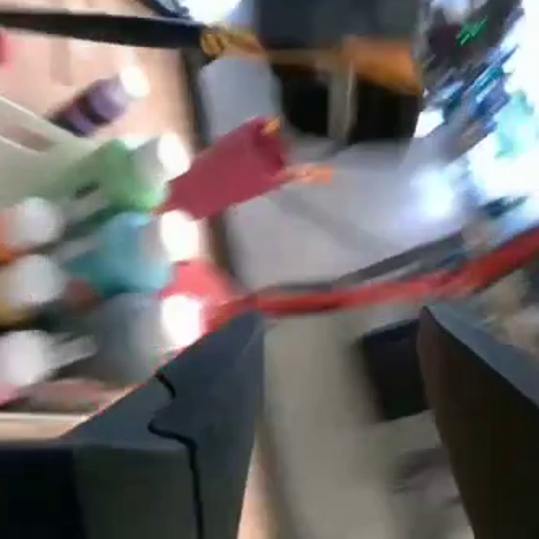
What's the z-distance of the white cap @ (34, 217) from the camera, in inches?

12 inches

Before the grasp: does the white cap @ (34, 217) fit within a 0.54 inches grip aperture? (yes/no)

no

